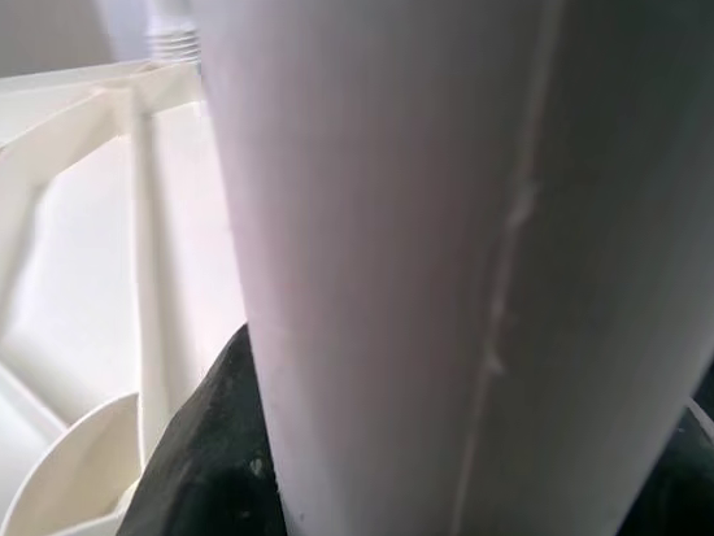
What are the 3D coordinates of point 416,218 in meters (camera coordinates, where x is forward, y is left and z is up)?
(0.049, -0.006, 0.005)

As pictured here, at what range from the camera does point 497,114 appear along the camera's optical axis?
0.045 m

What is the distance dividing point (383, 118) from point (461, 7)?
11mm

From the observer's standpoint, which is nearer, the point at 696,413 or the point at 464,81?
the point at 464,81

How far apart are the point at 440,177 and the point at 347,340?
20 mm

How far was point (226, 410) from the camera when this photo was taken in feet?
0.210

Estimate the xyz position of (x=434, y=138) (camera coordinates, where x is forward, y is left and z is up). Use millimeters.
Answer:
(46, -7, 12)

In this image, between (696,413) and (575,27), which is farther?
(696,413)

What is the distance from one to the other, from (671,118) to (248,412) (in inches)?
2.13

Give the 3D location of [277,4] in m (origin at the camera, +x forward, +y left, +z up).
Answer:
(0.047, 0.007, 0.024)

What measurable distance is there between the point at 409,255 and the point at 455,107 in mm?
14

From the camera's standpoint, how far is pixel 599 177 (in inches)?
1.81

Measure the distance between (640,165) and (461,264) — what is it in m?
0.018

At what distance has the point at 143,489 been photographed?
5.9 cm

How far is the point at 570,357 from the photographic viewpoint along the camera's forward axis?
54 mm

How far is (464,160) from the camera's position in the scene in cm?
4.6

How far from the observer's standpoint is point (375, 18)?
0.044 m

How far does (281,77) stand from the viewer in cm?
4.9

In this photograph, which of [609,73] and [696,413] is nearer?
[609,73]

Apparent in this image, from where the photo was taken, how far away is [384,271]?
0.052 m

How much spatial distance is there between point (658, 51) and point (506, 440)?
4.1cm
